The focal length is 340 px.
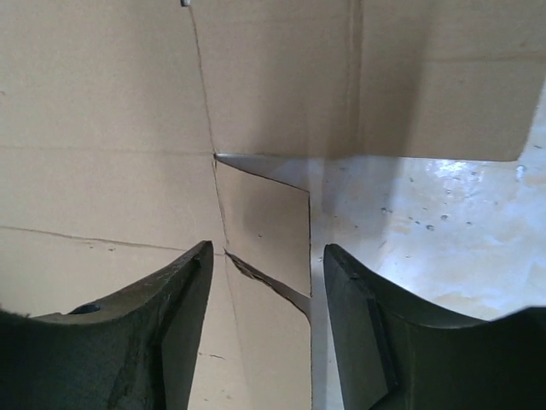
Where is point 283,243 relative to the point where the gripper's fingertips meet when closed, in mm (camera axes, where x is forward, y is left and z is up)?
(26, -9, 1)

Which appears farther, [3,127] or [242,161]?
[3,127]

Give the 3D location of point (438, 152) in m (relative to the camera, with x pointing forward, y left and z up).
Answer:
(0.130, -0.065, 0.022)

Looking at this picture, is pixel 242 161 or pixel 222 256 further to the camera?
pixel 222 256

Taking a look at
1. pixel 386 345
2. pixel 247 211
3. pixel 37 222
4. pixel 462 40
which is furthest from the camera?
pixel 37 222

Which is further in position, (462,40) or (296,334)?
(296,334)

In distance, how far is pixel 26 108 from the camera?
0.18 m

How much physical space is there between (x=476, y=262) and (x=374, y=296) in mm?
90

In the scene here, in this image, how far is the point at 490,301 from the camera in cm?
15.7

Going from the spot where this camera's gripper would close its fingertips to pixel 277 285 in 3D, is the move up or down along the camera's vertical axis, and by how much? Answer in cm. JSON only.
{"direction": "down", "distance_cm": 2.4}

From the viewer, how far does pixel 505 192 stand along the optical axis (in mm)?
131

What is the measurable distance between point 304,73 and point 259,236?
0.275 ft

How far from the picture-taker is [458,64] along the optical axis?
11.4 cm

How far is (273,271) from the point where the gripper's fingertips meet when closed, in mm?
40

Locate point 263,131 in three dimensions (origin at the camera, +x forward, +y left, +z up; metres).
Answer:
(0.147, 0.004, 0.033)

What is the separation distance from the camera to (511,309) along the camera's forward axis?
15.6cm

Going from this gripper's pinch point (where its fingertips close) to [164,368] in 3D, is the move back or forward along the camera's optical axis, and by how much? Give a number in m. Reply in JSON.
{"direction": "back", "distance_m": 0.066}

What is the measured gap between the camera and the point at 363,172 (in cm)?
14.3

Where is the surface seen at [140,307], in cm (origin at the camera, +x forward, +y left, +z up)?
(7.5, 3.0, -2.3)

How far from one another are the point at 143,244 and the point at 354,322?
0.15m

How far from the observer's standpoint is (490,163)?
0.417ft

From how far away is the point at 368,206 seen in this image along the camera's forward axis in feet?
0.49

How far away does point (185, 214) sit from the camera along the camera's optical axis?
0.602 ft

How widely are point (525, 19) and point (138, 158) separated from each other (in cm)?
16.7

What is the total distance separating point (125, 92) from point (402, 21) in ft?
0.40

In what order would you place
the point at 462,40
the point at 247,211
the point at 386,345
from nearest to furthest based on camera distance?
the point at 386,345
the point at 462,40
the point at 247,211

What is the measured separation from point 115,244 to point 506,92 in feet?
0.71
